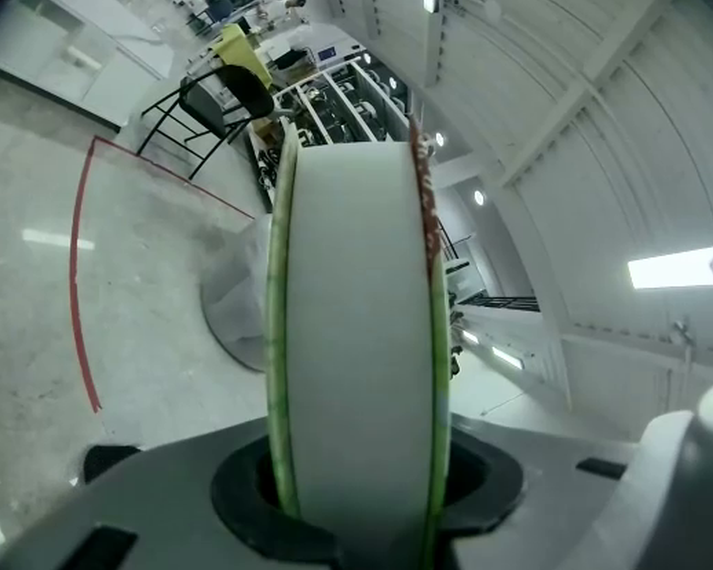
the spot at pixel column 485, row 143 depth (from camera) - 2.4 m
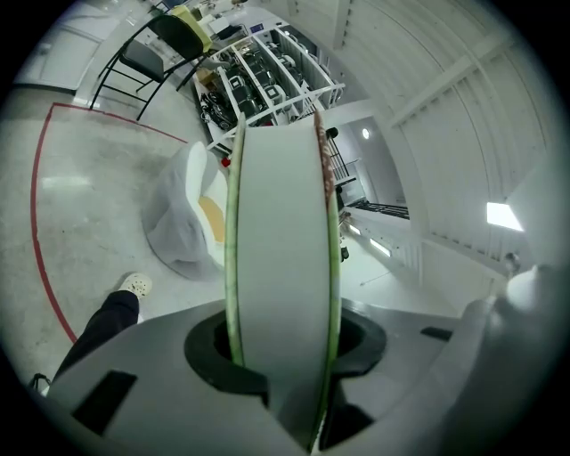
the spot at pixel column 199, row 206 depth (from camera) - 0.5 m
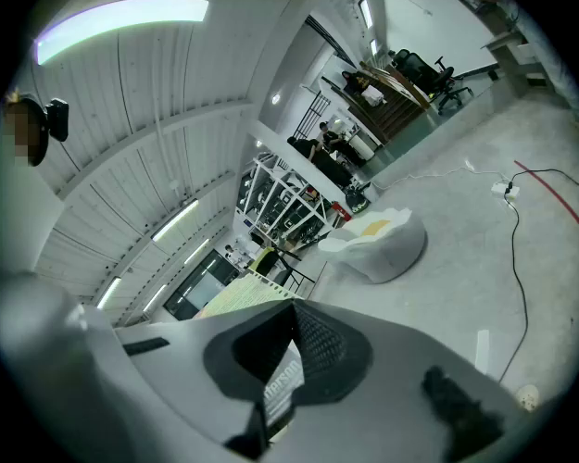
the spot at pixel column 278, row 256 depth (from camera) - 2.0 m
